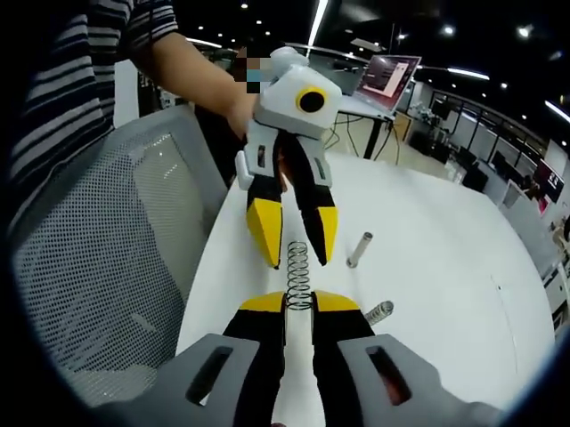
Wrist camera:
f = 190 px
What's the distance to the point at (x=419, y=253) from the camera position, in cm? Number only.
27.0

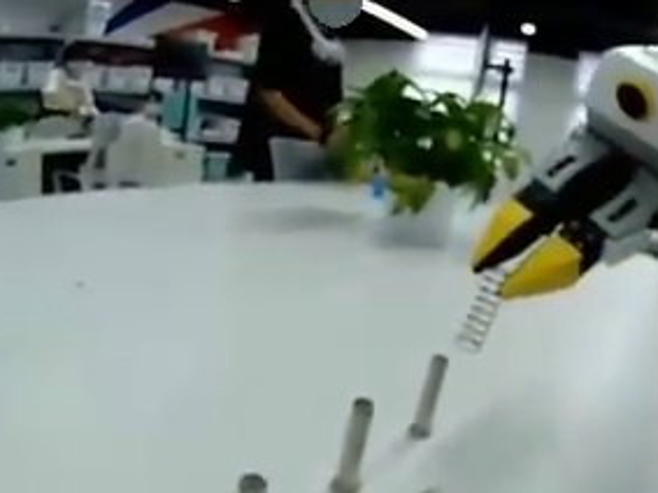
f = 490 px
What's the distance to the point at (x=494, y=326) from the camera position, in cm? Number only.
55.9

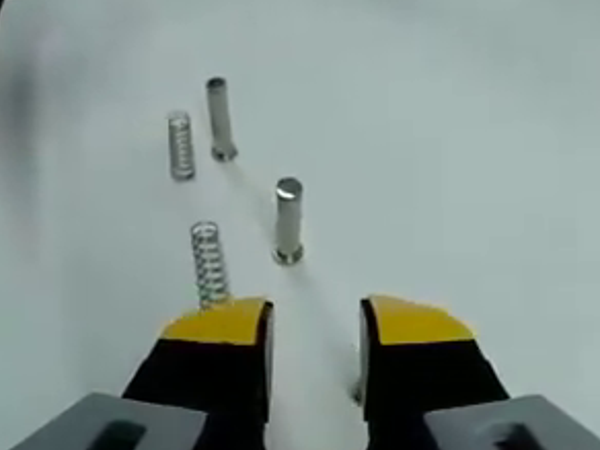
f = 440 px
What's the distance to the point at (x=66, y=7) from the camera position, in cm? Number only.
40.0

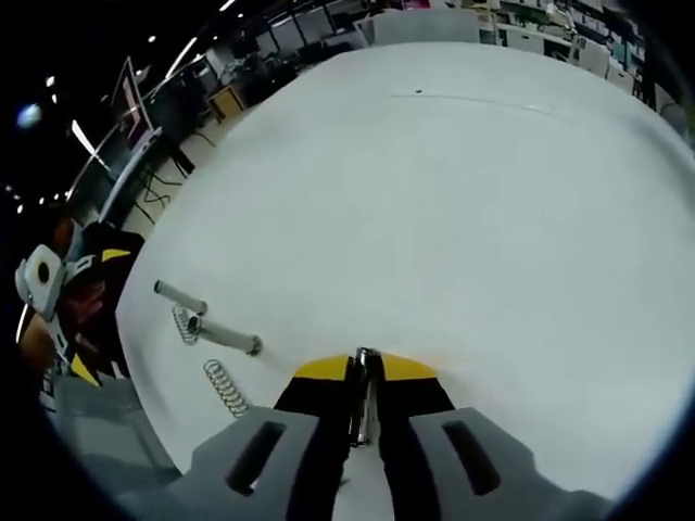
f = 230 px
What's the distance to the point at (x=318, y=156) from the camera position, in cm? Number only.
26.0

